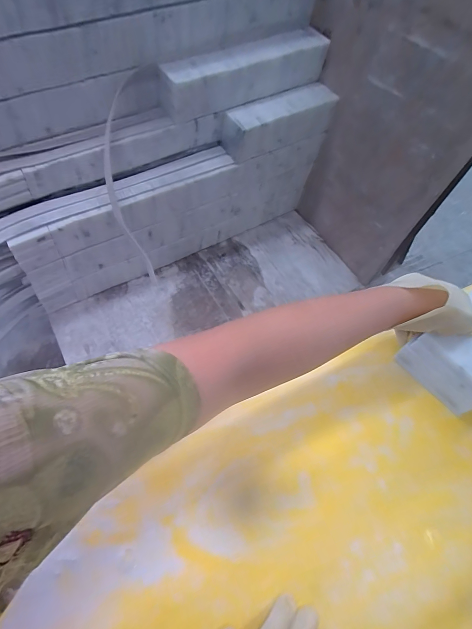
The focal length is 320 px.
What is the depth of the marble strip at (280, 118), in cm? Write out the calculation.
Edge pixels: (221, 141), (338, 98)
Physical size ≈ 37.6 cm
Size in pixels = √((338 − 221)² + (141 − 98)²) = 125 px
Depth = focal length × physical size ÷ size in pixels = 320 × 37.6 ÷ 125 = 96.3 cm
